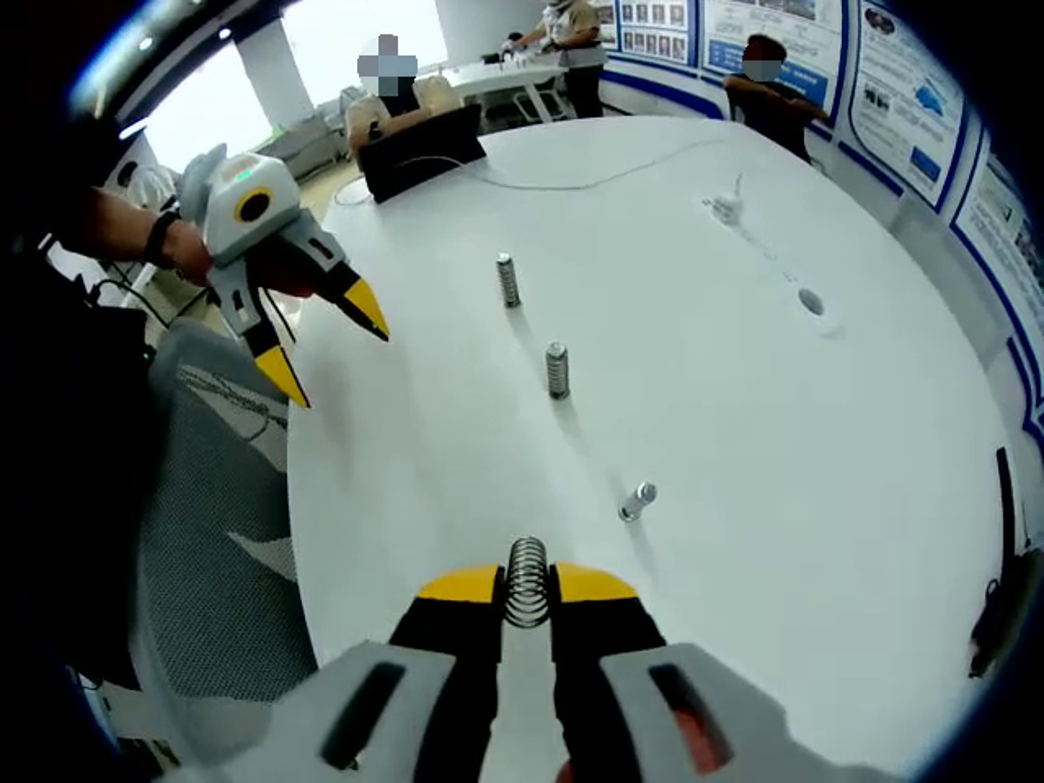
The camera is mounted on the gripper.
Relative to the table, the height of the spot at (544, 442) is 0.0 cm.
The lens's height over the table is 23.8 cm.
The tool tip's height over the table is 9.9 cm.
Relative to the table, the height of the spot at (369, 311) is 9.1 cm.
